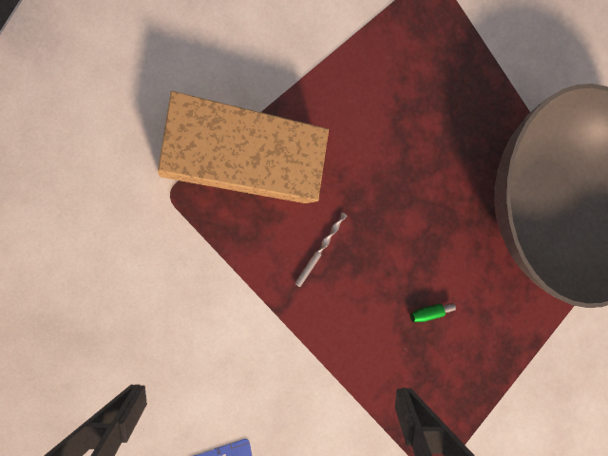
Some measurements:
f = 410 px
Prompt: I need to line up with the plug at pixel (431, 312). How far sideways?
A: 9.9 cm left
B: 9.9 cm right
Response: B

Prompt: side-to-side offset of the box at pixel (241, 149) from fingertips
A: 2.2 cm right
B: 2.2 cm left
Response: B

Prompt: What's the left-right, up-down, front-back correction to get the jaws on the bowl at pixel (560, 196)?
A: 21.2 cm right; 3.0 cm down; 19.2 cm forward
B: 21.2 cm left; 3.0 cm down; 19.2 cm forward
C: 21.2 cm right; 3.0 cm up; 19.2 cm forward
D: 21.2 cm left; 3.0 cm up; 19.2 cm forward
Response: C

